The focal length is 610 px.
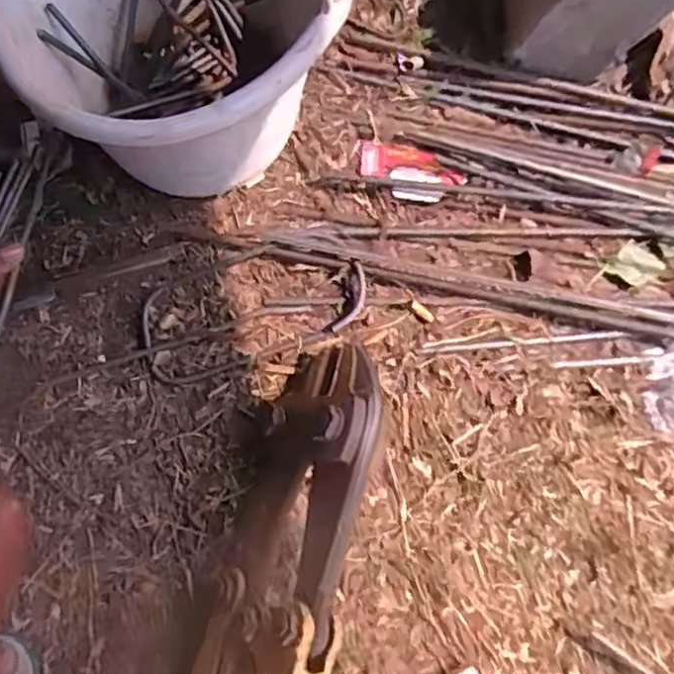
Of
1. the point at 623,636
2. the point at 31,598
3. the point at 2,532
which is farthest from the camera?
the point at 623,636

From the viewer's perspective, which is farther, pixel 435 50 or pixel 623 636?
pixel 435 50

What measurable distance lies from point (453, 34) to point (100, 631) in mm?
629

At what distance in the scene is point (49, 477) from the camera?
1.598 feet

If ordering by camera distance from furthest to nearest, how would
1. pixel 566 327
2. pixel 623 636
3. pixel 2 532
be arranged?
1. pixel 566 327
2. pixel 623 636
3. pixel 2 532

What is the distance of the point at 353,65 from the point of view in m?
0.60

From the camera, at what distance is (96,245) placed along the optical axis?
0.53m

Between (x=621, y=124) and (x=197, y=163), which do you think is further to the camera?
(x=621, y=124)

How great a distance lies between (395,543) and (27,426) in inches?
12.39

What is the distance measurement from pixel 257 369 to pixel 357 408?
0.13 m

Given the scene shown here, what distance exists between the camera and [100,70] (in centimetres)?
47.7

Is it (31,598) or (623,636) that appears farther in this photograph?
(623,636)

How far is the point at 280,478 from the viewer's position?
50.5 centimetres

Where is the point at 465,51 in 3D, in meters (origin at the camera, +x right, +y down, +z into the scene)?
(0.126, -0.294, 0.621)

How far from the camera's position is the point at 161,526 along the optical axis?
0.50 metres

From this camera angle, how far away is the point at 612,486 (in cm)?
55.2

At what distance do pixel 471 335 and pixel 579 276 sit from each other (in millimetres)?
117

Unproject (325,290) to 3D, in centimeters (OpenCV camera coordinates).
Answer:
(-1.6, -4.5, 55.7)

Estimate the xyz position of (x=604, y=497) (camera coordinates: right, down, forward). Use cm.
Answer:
(20.4, 12.1, 55.0)

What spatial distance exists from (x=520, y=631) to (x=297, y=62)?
0.44 metres

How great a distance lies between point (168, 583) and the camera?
49.3cm

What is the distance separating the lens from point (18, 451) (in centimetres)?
48.5

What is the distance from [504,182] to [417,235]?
9.9 centimetres
